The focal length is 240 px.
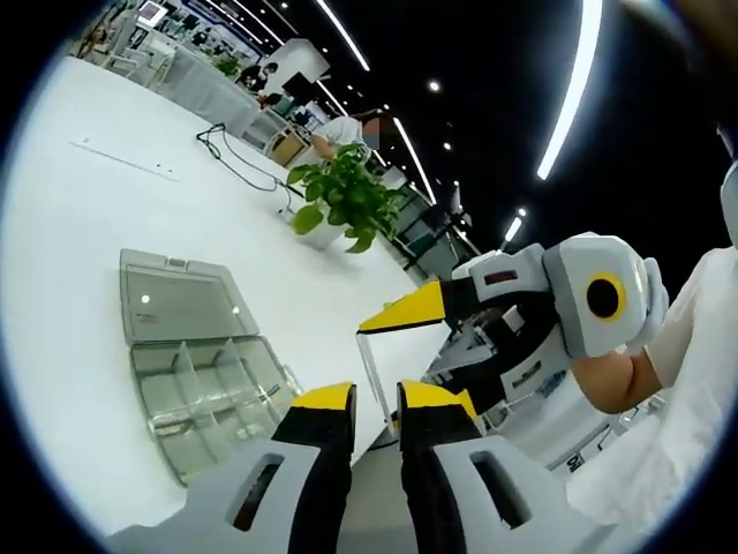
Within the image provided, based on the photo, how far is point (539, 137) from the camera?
2.194 meters

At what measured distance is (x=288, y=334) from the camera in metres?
0.356

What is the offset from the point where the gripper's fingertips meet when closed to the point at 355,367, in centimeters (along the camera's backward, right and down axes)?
(-31.9, -3.8, 11.4)

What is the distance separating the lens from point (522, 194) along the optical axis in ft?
10.971

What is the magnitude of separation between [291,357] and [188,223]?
0.276 metres

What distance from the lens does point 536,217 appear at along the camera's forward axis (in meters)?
3.433

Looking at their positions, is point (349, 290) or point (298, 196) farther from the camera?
point (298, 196)

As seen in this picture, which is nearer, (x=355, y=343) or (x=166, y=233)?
(x=166, y=233)

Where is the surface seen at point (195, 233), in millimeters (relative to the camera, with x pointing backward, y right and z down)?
(-313, -290, -68)

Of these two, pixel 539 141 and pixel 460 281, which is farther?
pixel 539 141

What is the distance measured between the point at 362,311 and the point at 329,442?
0.601 m

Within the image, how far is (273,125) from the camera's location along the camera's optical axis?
7.578ft

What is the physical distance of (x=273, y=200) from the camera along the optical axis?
2.329 feet

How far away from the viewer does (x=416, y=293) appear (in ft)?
0.414

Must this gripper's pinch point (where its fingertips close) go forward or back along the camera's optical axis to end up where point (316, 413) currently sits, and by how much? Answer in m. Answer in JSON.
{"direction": "back", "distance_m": 0.040}

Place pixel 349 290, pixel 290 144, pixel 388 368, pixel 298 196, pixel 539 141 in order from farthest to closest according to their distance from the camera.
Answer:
pixel 290 144 → pixel 539 141 → pixel 298 196 → pixel 349 290 → pixel 388 368

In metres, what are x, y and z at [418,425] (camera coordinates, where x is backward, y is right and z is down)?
(-0.069, 0.015, 0.050)

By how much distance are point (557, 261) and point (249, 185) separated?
74.7 centimetres

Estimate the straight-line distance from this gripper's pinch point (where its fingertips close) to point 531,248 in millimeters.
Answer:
130

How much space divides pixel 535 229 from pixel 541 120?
7.272ft

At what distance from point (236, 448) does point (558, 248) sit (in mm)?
305

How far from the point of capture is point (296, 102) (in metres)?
2.814

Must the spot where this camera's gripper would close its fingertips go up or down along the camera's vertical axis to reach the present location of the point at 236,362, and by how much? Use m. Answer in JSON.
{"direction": "down", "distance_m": 0.041}

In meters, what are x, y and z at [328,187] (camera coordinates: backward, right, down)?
(-0.607, -0.122, -0.233)

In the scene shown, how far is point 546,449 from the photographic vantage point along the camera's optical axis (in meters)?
1.306

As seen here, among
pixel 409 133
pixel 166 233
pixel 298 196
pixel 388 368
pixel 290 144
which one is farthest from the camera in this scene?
pixel 409 133

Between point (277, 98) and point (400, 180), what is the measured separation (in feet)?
10.755
